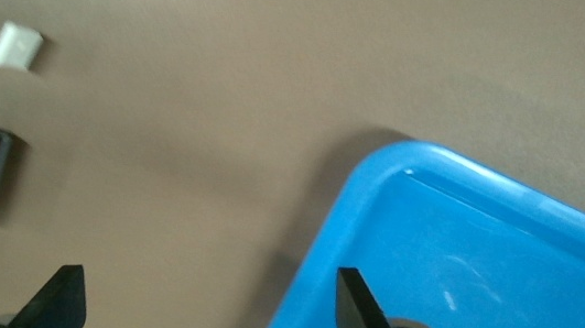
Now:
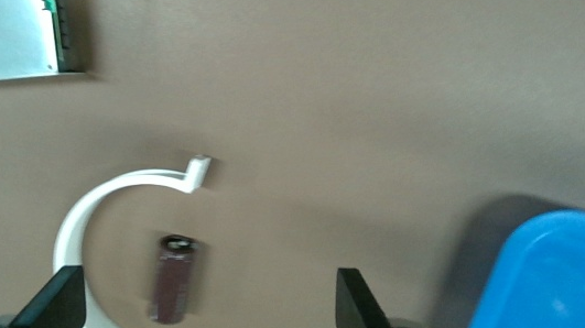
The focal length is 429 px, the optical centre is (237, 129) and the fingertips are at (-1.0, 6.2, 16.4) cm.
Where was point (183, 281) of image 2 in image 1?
out of view
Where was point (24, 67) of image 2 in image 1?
out of view
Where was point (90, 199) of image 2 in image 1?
out of view
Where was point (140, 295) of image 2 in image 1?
out of view
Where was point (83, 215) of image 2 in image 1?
out of view
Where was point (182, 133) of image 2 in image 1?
[11, 1]
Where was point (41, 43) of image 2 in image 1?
out of view
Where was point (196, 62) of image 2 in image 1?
out of view
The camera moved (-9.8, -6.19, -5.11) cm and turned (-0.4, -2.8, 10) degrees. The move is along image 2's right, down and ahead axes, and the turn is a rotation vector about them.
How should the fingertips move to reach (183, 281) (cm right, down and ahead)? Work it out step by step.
In image 1: out of view, so can't triangulate
Depth by eye ≈ 31.6 cm
Right of the camera = (x − centre x) × depth ÷ focal length = (183 − 237) × 31.6 ÷ 429 = -4.0 cm
Down from the camera = (y − centre y) × depth ÷ focal length = (281 − 129) × 31.6 ÷ 429 = 11.2 cm
From the fingertips = (right, down, depth) − fingertips = (-4.0, 11.2, 31.6) − (-1.0, 6.2, 16.4) = (-3.0, 5.0, 15.2) cm
Is that point where the fingertips would close? no
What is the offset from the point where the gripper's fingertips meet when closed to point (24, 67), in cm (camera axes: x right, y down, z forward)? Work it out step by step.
In image 1: out of view, so can't triangulate
Depth by eye ≈ 29.8 cm
Right of the camera = (x − centre x) × depth ÷ focal length = (24 − 237) × 29.8 ÷ 429 = -14.8 cm
Down from the camera = (y − centre y) × depth ÷ focal length = (67 − 129) × 29.8 ÷ 429 = -4.3 cm
From the fingertips = (right, down, depth) − fingertips = (-14.8, -4.3, 29.8) − (-1.0, 6.2, 16.4) = (-13.8, -10.5, 13.4) cm
Is that point where the fingertips would close? no
